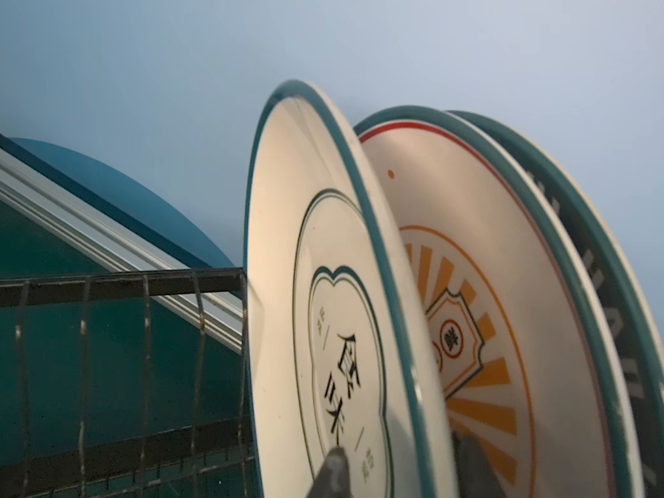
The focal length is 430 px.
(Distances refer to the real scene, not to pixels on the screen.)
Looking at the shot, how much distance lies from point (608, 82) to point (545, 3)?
0.054 metres

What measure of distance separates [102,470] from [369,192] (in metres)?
0.381

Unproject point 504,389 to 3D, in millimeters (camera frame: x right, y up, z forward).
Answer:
(52, -38, 123)

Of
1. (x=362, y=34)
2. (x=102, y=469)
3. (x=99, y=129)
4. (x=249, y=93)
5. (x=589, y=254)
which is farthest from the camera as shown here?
(x=99, y=129)

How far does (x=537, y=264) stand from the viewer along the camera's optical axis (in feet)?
0.330

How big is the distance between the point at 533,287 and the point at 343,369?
3.13 inches

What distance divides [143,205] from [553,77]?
0.419 meters

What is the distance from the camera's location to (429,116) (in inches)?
5.10

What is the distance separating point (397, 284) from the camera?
76 millimetres

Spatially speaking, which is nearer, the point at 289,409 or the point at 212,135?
the point at 289,409

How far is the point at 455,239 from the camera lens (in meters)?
0.134

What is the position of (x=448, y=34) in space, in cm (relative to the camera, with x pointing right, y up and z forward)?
(7.2, 12.3, 24.7)

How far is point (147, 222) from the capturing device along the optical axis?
0.499m

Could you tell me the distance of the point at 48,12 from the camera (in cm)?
41.3

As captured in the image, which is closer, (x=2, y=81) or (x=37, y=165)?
(x=2, y=81)

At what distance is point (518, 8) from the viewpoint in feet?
0.726

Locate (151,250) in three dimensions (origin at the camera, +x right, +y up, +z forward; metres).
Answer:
(-0.175, 0.001, 0.459)

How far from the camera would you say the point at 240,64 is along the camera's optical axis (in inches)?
13.24

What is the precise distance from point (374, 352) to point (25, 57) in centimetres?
49.7

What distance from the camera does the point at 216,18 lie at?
1.072ft

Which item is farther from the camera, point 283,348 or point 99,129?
point 99,129

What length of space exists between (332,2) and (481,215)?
8.47 inches

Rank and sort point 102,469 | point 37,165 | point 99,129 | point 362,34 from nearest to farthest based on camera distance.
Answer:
point 362,34, point 102,469, point 99,129, point 37,165
